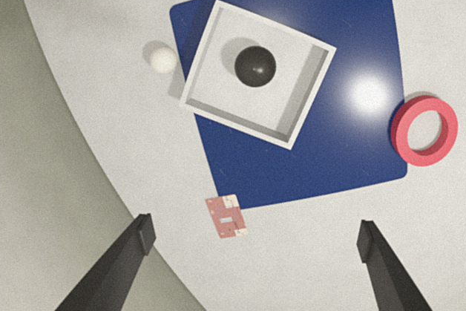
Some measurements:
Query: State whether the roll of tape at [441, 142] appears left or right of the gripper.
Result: right
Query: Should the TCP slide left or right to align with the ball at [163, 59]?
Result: left
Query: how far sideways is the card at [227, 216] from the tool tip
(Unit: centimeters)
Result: 7.3 centimeters to the left
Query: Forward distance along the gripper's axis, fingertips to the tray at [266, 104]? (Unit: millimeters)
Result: 314 millimeters
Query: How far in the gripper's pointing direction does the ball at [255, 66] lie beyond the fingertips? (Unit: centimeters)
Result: 25.9 centimeters
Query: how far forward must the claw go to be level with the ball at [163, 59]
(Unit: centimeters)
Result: 27.8 centimeters
